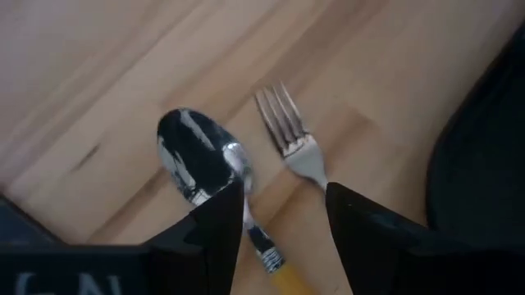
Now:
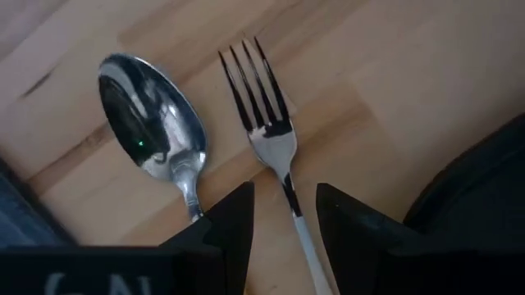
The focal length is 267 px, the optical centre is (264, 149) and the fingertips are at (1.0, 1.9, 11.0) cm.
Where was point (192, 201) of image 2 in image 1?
[250, 223]
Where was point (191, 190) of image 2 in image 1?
[247, 213]
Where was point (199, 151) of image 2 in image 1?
[245, 178]
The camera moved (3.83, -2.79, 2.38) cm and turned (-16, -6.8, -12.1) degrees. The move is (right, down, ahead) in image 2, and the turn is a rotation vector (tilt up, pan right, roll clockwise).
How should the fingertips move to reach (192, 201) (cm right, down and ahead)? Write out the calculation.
In image 1: (250, 223)
Lens distortion: small
With the camera's turn undone = (250, 223) rotated by (16, 6.8, 12.1) degrees = (275, 146)
Disparity in x = 275 - 192 = 83 px
Pixels from centre = 275 - 264 = 11 px
Depth = (focal length * move right - pixels from centre * move ahead) / disparity = (267 * 3.83 - 11 * 2.38) / 83 = (1022.61 - 26.18) / 83 = 996.43 / 83 = 12.0 cm
Right of the camera = (x - centre x) * depth / focal length = (192 - 264) * 12.0 / 267 = -3.2 cm
Down from the camera = (y - centre y) * depth / focal length = (201 - 149) * 12.0 / 267 = 2.3 cm
From the fingertips = (right, down, depth) - fingertips = (-3.2, 2.3, 12.0) - (1.0, 1.9, 11.0) = (-4.2, 0.4, 1.0) cm
Between the fingers? maybe
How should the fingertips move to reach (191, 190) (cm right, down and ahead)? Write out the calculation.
In image 1: (247, 213)
Lens distortion: small
With the camera's turn undone = (247, 213) rotated by (16, 6.8, 12.1) degrees = (274, 136)
Disparity in x = 274 - 191 = 83 px
Pixels from centre = 274 - 264 = 10 px
Depth = (focal length * move right - pixels from centre * move ahead) / disparity = (267 * 3.83 - 10 * 2.38) / 83 = (1022.61 - 23.8) / 83 = 998.81 / 83 = 12.0 cm
Right of the camera = (x - centre x) * depth / focal length = (191 - 264) * 12.0 / 267 = -3.3 cm
Down from the camera = (y - centre y) * depth / focal length = (190 - 149) * 12.0 / 267 = 1.8 cm
From the fingertips = (right, down, depth) - fingertips = (-3.3, 1.8, 12.0) - (1.0, 1.9, 11.0) = (-4.3, -0.1, 1.0) cm
Between the fingers? maybe
